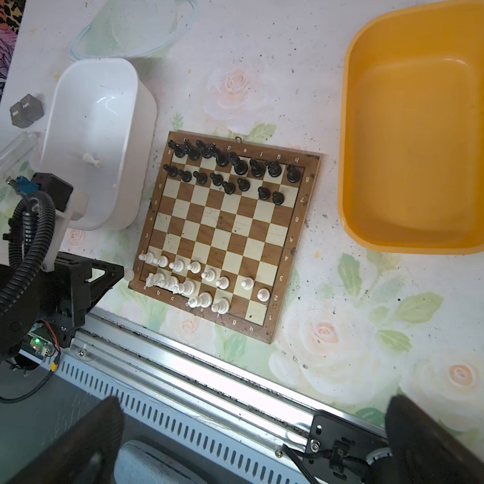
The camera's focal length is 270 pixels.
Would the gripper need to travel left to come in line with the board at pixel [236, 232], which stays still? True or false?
true
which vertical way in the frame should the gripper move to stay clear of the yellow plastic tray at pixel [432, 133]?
down
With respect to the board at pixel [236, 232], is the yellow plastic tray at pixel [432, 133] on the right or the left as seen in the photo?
right
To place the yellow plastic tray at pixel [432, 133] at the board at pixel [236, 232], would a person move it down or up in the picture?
down
